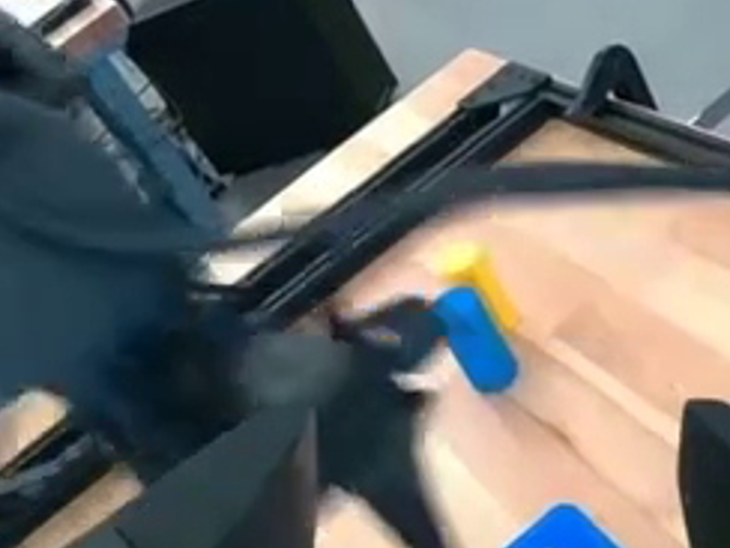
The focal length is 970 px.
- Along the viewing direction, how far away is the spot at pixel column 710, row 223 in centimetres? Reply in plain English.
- Looking through the camera, the spot at pixel column 710, row 223 is about 58 centimeters away.
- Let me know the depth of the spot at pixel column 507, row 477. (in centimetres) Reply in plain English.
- The range from the camera to the spot at pixel column 507, row 477 is 51 centimeters.
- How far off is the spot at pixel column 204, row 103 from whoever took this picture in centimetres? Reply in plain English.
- In camera coordinates, the spot at pixel column 204, row 103 has a depth of 274 centimeters.
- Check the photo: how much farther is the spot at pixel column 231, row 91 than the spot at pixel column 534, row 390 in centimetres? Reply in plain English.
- Depth-wise, the spot at pixel column 231, row 91 exceeds the spot at pixel column 534, row 390 by 213 centimeters.
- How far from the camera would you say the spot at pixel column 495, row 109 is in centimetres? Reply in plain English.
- The camera is separated from the spot at pixel column 495, row 109 by 77 centimeters.
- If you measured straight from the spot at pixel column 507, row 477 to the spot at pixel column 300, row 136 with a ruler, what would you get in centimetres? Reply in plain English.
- The segment joining the spot at pixel column 507, row 477 and the spot at pixel column 300, row 136 has a length of 227 centimeters.
